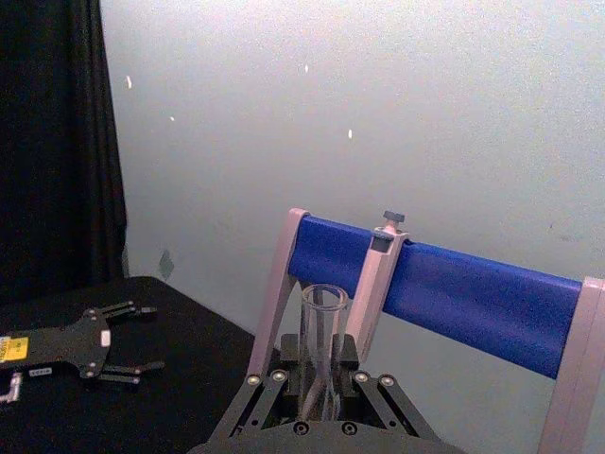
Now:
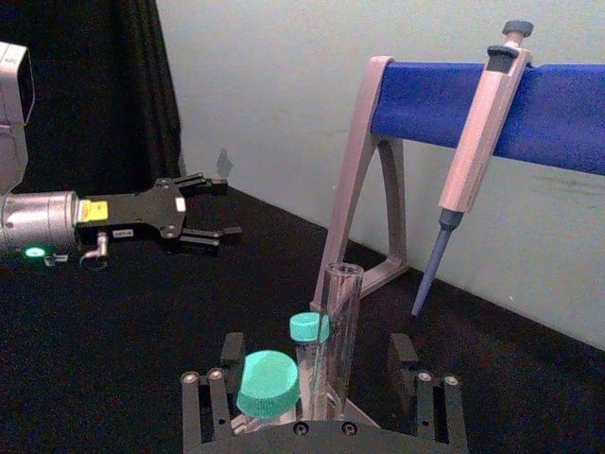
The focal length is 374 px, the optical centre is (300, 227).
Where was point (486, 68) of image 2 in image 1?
[371, 247]
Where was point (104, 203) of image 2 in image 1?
[25, 340]
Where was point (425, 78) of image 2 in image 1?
[331, 236]
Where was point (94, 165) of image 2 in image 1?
[29, 260]
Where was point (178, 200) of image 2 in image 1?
[103, 333]
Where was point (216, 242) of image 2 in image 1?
[137, 379]
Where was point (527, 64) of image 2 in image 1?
[404, 242]
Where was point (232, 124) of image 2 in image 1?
[176, 228]
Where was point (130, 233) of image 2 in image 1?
[49, 371]
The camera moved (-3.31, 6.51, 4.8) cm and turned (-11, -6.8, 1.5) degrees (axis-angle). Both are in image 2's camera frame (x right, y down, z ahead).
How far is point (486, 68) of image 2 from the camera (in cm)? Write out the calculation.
Same point in image 1: (371, 247)
Lens distortion: small
Corrected for the turn = (371, 247) rotated by (11, 6.8, -1.5) degrees = (419, 172)
Disparity in y = 172 - 68 = 104 px
Pixels from centre = 172 - 227 = -55 px
Depth = (focal length · move down - pixels from centre · move ahead) / disparity = (374 · 6.51 - (-55) · 4.8) / 104 = (2434.74 - (-264)) / 104 = 2698.74 / 104 = 25.9 cm
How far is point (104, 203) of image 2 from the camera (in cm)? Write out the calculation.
Same point in image 1: (25, 340)
Lens distortion: small
Corrected for the turn = (25, 340) rotated by (11, 6.8, -1.5) degrees = (98, 266)
Disparity in y = 266 - 203 = 63 px
Pixels from centre = 266 - 227 = 39 px
Depth = (focal length · move down - pixels from centre · move ahead) / disparity = (374 · 6.51 - 39 · 4.8) / 63 = (2434.74 - 187.2) / 63 = 2247.54 / 63 = 35.7 cm
